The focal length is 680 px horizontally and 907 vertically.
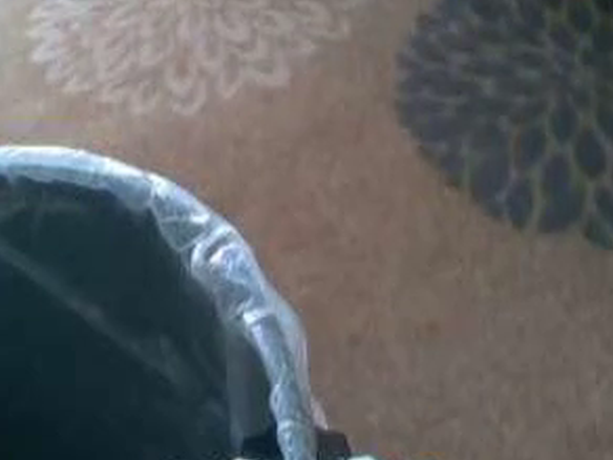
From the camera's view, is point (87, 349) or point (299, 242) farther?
point (299, 242)

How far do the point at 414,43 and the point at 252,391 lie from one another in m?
0.600

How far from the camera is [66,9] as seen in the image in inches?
33.93

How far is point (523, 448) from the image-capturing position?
45.9 centimetres

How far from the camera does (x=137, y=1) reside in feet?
2.815

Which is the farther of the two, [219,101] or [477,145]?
[219,101]

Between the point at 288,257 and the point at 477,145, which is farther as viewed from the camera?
the point at 477,145

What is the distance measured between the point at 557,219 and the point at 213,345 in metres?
0.437

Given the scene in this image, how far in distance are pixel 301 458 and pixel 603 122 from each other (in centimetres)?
55.8

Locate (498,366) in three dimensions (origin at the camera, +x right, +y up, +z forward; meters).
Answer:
(0.135, -0.073, 0.498)

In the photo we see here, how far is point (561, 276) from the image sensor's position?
0.542 m

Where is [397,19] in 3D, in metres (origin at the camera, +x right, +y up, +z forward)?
(0.100, 0.175, 0.775)

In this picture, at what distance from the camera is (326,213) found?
60.4 centimetres

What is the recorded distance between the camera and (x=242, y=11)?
0.819 metres

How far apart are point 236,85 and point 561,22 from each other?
347 mm

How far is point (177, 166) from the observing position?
66.1 cm

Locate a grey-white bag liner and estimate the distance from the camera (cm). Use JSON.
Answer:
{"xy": [200, 251], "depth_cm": 20.8}

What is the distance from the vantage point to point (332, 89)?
2.330ft
